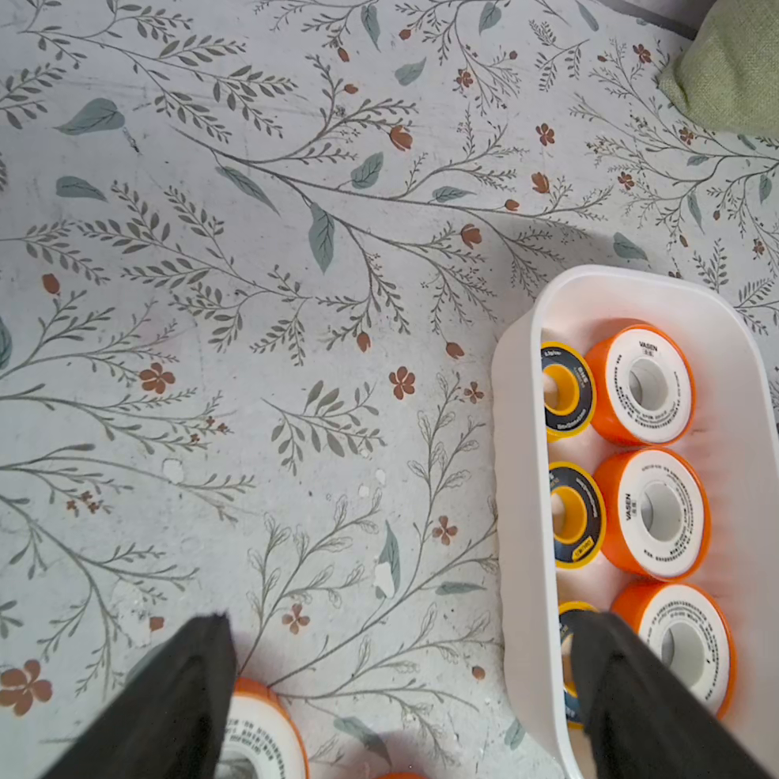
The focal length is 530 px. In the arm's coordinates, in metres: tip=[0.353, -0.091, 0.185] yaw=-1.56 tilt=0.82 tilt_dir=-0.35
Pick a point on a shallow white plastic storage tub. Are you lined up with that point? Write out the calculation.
Shallow white plastic storage tub: at (588, 301)
Where the gripper would land if it went straight down: (286, 558)
Error right in the picture: about 0.163 m
Error up in the picture: about 0.131 m
Picture right, in the arm's axes = (cos(yaw), sin(yaw)) = (cos(-1.56), sin(-1.56)) = (0.011, -1.000)
Picture up, in the arm's axes = (-sin(yaw), cos(yaw)) = (1.000, 0.011)
Move = error right * picture right + error up * picture up = 0.163 * (0.011, -1.000) + 0.131 * (1.000, 0.011) = (0.133, -0.162) m
New position = tip + move = (0.353, -0.091) + (0.133, -0.162) = (0.486, -0.253) m
Length of the move = sqrt(0.133^2 + (-0.162)^2) = 0.210 m
Lined up (within 0.02 m)? 0.210 >= 0.02, so no
